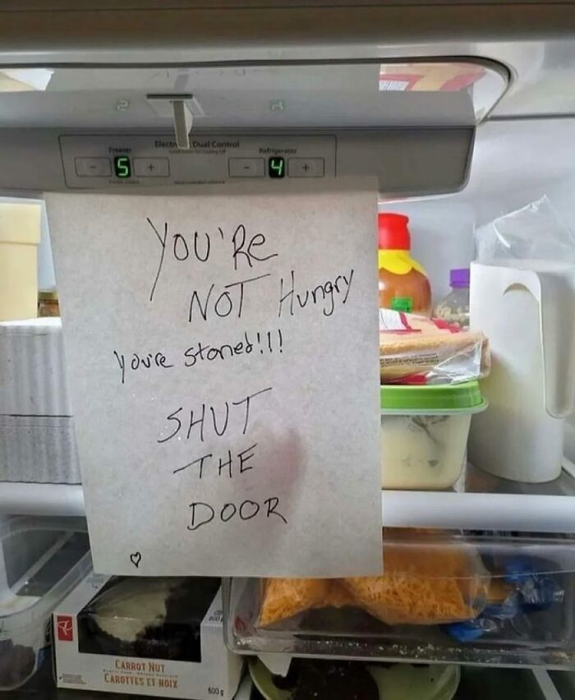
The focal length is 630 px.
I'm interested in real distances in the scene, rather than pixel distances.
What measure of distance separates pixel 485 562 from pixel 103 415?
41 cm

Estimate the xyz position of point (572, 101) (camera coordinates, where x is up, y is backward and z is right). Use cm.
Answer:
(20, -52, 23)

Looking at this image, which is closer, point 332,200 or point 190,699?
point 332,200

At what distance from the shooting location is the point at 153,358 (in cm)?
53

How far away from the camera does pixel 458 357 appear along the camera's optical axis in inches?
24.0

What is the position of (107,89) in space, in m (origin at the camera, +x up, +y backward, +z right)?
(0.19, -0.46, -0.13)

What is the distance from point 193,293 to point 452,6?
278 mm

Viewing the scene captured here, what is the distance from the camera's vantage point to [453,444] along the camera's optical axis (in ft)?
1.98

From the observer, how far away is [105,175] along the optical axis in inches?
21.1

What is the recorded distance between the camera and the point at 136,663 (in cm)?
67

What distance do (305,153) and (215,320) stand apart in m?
0.16

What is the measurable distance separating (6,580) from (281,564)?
39 cm

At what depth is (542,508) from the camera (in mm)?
578

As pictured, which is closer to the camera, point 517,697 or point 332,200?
point 332,200

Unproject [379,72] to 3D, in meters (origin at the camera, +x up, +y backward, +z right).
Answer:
(0.19, -0.42, 0.06)

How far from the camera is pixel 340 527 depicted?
547 millimetres

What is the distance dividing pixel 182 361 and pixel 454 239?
590mm

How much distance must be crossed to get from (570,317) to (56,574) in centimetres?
67

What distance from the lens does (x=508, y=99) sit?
1.64 ft

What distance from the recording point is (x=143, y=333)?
53cm

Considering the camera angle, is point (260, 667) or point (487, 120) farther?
point (260, 667)
